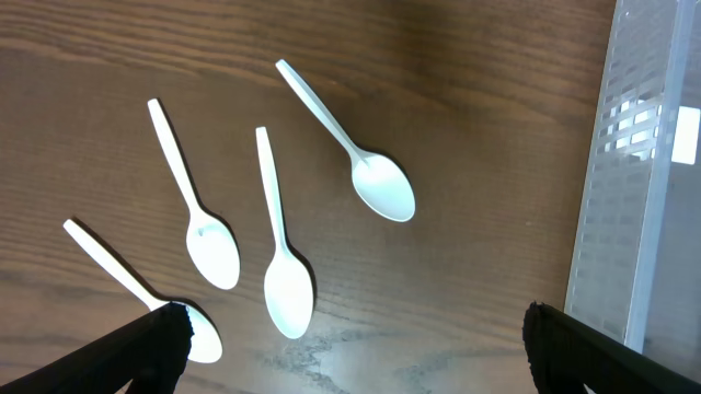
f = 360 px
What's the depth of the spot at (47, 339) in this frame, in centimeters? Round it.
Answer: 29 centimeters
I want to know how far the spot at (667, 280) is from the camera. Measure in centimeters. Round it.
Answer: 27 centimeters
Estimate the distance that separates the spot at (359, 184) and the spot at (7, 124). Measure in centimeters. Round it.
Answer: 30 centimeters
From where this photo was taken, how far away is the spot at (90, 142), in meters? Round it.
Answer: 0.30 meters
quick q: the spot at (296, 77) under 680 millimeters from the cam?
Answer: yes
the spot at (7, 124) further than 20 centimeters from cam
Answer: yes
